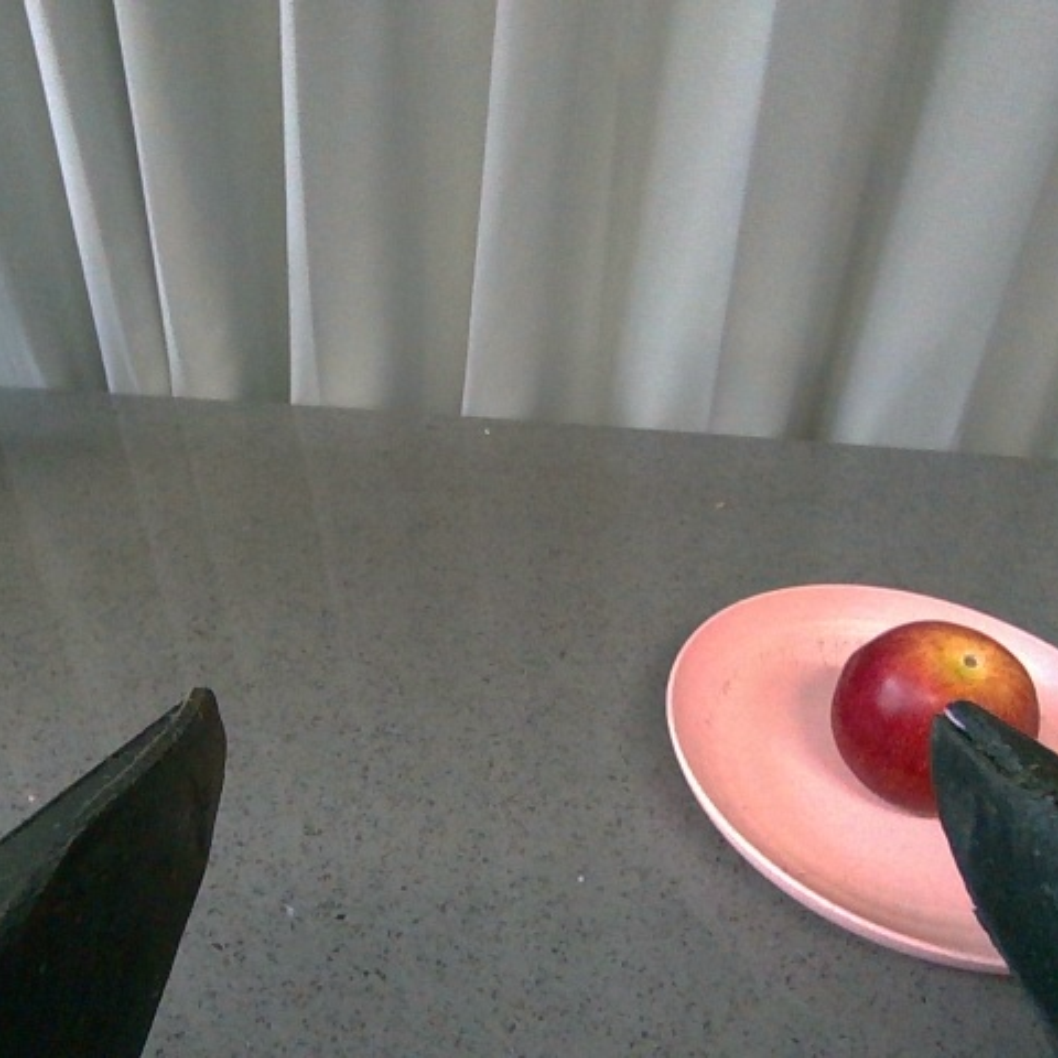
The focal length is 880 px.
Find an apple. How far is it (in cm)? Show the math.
Pixel: (918, 666)
Endpoints: (849, 767), (1004, 648)
Size in the image = √((1004 - 849)² + (767 - 648)²) = 195 px
Real size ≈ 8.1 cm
Distance = focal length × real size / size in the image = 880 × 8.1 / 195 = 36.6 cm
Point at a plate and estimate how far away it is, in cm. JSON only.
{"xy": [757, 671], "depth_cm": 46.0}
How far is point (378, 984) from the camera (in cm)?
31.9
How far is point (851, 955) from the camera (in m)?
0.328
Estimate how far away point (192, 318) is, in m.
0.734
